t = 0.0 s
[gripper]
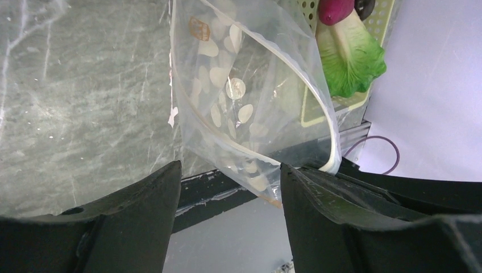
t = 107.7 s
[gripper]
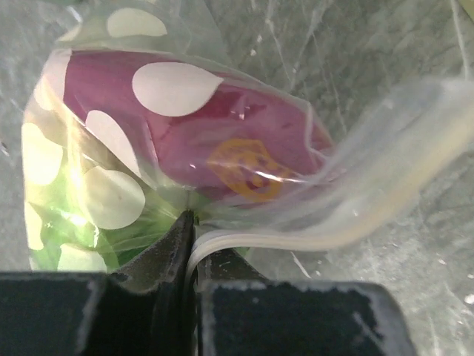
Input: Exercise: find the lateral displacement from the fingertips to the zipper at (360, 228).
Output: Right 0.112 m.
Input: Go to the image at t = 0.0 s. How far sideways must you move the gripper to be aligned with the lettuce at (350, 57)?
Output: Right 0.189 m.
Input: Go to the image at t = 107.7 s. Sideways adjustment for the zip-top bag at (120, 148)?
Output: Left 0.033 m.
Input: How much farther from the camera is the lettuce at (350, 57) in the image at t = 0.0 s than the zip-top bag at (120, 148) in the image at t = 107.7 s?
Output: 0.276 m.
